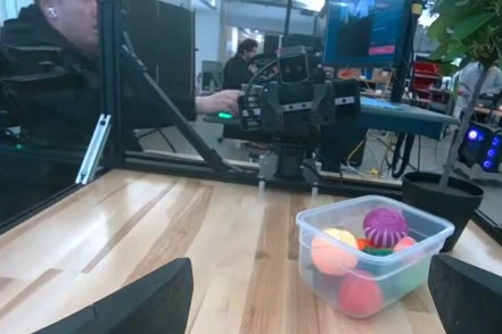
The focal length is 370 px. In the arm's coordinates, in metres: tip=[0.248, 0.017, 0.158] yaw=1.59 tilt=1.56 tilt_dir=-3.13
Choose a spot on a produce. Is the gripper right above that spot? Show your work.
Produce: pixel (332, 255)
Where the gripper would land: below the image
Gap right in the image: about 0.067 m
Gap up in the image: about 0.234 m
Image right, in the arm's axes = (cos(yaw), sin(yaw)) = (cos(1.59), sin(1.59)) = (-0.019, 1.000)
Image up, in the arm's axes = (-sin(yaw), cos(yaw)) = (-1.000, -0.019)
Move = gap right * image right + gap up * image up = 0.067 * (-0.019, 1.000) + 0.234 * (-1.000, -0.019) = (-0.235, 0.063) m
Goal = tip + move = (0.248, 0.017) + (-0.235, 0.063) = (0.013, 0.080) m
Distance to move = sqrt((-0.235)^2 + 0.063^2) = 0.243 m
Lined up (within 0.02 m)? 0.243 >= 0.02, so no
